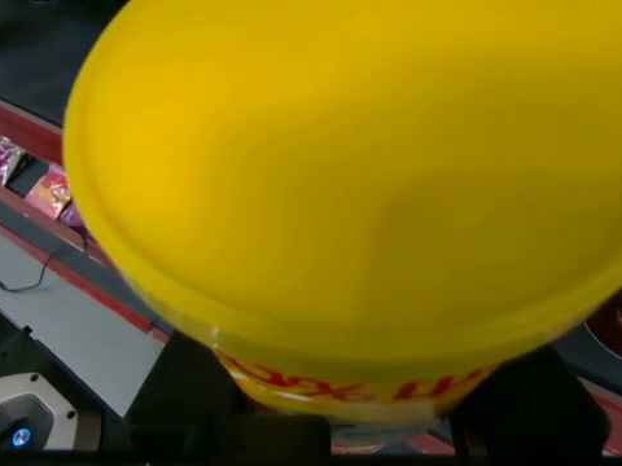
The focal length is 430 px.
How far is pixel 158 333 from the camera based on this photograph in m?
1.216

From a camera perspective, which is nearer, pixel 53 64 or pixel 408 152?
pixel 408 152

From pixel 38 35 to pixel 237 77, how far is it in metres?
0.607

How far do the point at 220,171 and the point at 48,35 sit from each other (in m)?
0.608

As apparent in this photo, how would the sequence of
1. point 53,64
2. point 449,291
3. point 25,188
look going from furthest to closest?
point 25,188, point 53,64, point 449,291

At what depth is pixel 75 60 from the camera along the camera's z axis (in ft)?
1.600

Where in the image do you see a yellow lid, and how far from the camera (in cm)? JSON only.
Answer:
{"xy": [386, 181], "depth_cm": 5.4}

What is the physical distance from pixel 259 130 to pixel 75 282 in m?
1.484

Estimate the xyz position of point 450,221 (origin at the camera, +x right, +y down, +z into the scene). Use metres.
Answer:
(0.016, -0.001, 0.051)

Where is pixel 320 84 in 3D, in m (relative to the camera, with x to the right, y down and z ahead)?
(0.001, -0.021, 0.060)

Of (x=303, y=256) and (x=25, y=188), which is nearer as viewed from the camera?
(x=303, y=256)

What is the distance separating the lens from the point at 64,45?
0.505 metres

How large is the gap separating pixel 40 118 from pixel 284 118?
18.63 inches

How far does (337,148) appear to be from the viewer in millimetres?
56

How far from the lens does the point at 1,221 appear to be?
4.741 feet

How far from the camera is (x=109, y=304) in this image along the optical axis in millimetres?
1278

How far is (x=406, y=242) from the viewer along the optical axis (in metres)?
0.050

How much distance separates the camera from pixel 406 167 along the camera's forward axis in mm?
55
